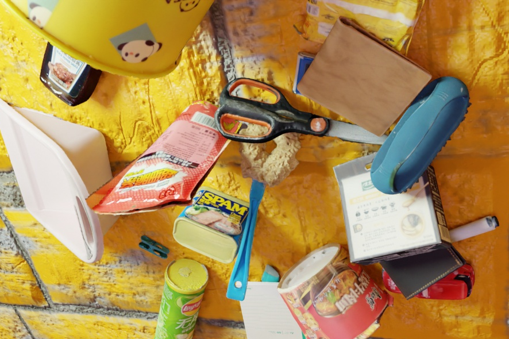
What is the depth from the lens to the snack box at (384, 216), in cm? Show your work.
Opposite edges: (372, 153), (394, 259)
Actual span parallel to the image plane ≈ 13.1 cm
Span in the image = √((394 − 372)² + (259 − 153)²) = 108 px
Focal length ≈ 530 px
Depth = focal length × actual span ÷ span in the image = 530 × 13.1 ÷ 108 = 64.3 cm
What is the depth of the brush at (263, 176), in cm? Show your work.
Opposite edges: (257, 144), (242, 300)
Actual span parallel to the image plane ≈ 20.6 cm
Span in the image = √((257 − 242)² + (300 − 144)²) = 157 px
Depth = focal length × actual span ÷ span in the image = 530 × 20.6 ÷ 157 = 69.5 cm
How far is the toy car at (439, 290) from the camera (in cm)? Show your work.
Opposite edges: (384, 286), (474, 280)
Actual span parallel to the image plane ≈ 12.3 cm
Span in the image = √((474 − 384)² + (286 − 280)²) = 90 px
Depth = focal length × actual span ÷ span in the image = 530 × 12.3 ÷ 90 = 72.4 cm
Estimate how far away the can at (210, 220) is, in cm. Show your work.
Opposite edges: (178, 216), (241, 243)
Actual span parallel to the image plane ≈ 10.0 cm
Span in the image = √((241 − 178)² + (243 − 216)²) = 69 px
Depth = focal length × actual span ÷ span in the image = 530 × 10.0 ÷ 69 = 76.8 cm
